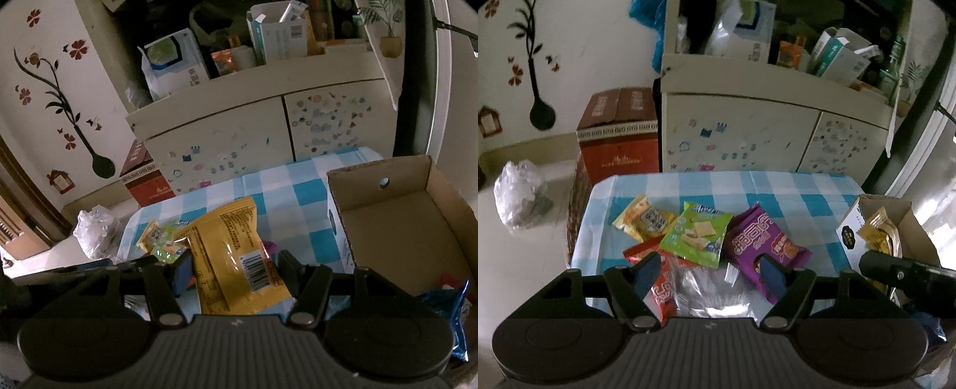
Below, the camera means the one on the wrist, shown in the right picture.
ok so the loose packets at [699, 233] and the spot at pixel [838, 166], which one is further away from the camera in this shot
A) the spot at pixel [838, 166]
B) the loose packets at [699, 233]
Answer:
A
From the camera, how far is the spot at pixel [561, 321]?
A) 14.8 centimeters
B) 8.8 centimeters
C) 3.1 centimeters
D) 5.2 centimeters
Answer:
D
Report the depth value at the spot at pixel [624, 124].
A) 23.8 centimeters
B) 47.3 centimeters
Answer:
B
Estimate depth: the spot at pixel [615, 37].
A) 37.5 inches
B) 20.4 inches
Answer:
B
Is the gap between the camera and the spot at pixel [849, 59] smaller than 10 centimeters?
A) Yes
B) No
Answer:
B
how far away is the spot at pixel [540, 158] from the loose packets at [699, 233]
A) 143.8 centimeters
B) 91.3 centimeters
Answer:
B
